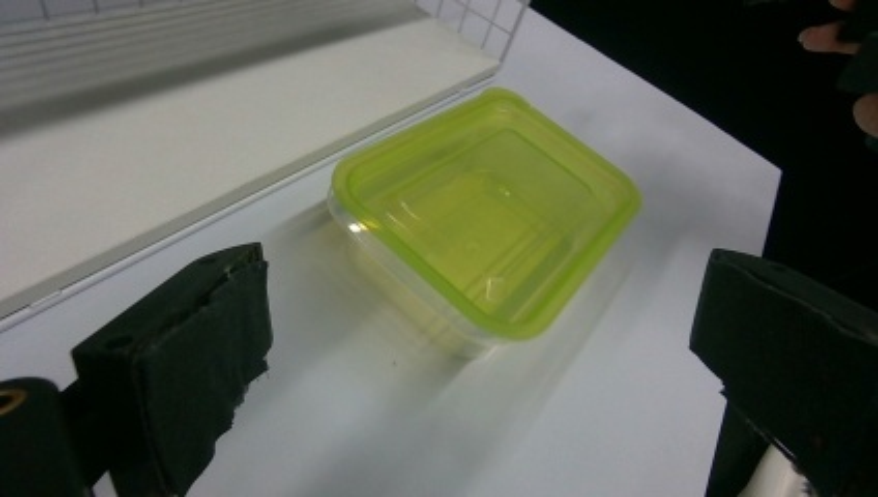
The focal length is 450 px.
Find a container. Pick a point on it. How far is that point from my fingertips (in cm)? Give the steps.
Where the fingertips would meet: pixel (477, 278), depth ≈ 11.4 cm
Container: pixel (483, 208), depth ≈ 27.7 cm
Ahead = object depth - fingertip depth = 27.7 - 11.4 = 16.3 cm
Right of the fingertips ≈ 1.8 cm
Down from the fingertips ≈ -3.3 cm
Distance = √(ahead² + right² + down²) = √(16.3² + 1.8² + (-3.3)²) = 16.7 cm
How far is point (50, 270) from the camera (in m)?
0.165
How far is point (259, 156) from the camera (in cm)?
23.2
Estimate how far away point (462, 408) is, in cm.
19.4
